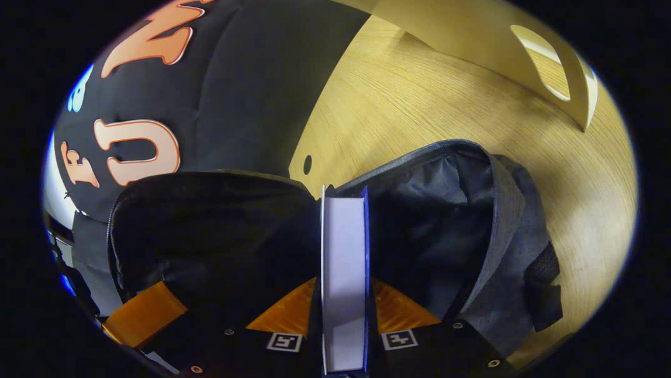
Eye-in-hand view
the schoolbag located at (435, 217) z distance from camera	165 millimeters
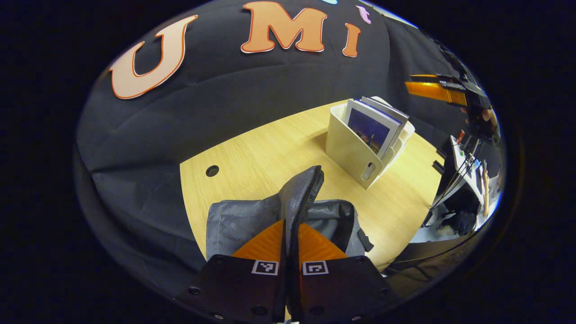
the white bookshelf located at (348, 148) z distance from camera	406 millimeters
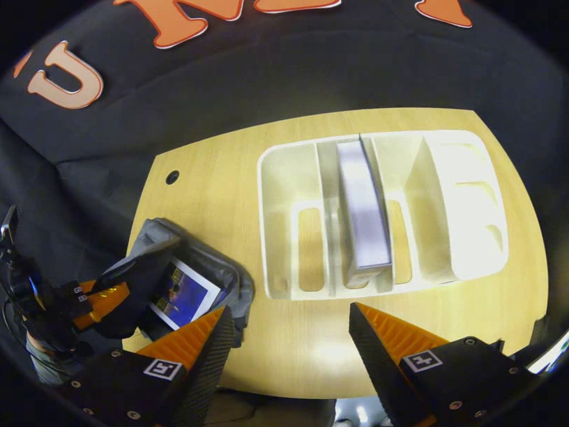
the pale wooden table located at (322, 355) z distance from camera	318 millimeters
